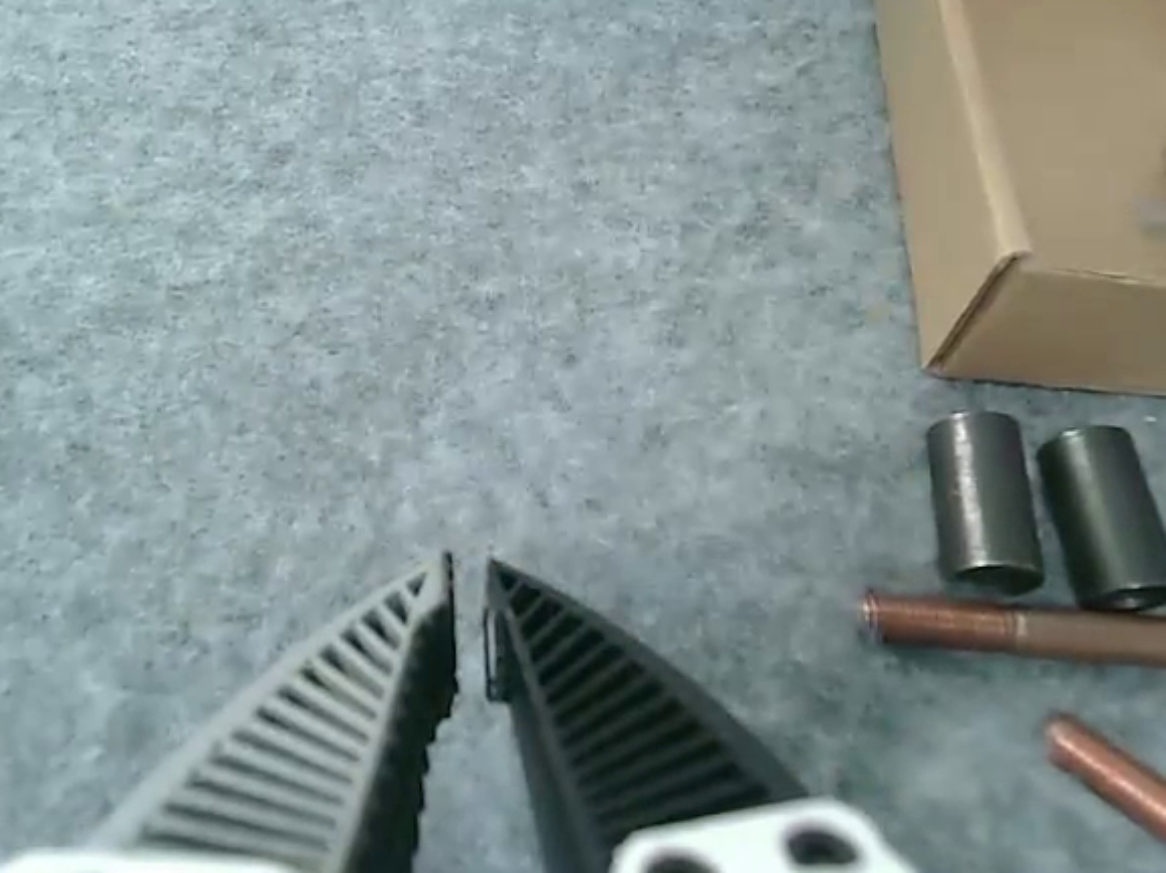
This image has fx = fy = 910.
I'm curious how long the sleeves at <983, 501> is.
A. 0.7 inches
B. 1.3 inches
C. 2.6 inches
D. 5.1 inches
B.

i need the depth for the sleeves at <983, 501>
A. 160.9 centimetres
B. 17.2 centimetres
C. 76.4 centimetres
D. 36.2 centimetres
B.

